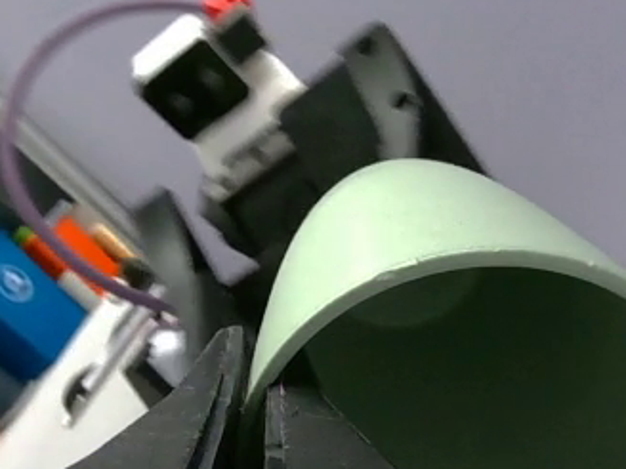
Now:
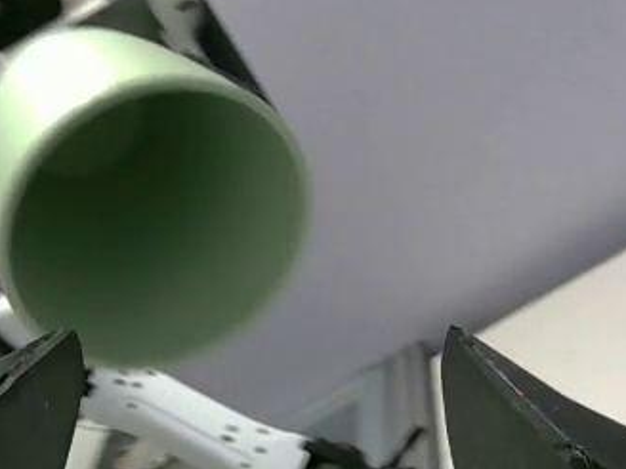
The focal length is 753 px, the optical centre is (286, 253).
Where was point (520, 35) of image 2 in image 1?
out of view
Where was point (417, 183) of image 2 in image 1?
[599, 187]
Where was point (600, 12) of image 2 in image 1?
out of view
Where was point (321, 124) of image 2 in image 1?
[495, 122]
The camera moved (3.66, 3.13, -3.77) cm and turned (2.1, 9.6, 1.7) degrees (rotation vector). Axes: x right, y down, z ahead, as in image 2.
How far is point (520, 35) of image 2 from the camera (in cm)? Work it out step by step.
Same point in image 1: out of view, so can't triangulate
Depth by eye ≈ 71.5 cm
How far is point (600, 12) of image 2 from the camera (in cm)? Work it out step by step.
Same point in image 1: out of view, so can't triangulate
Depth by eye ≈ 69.8 cm
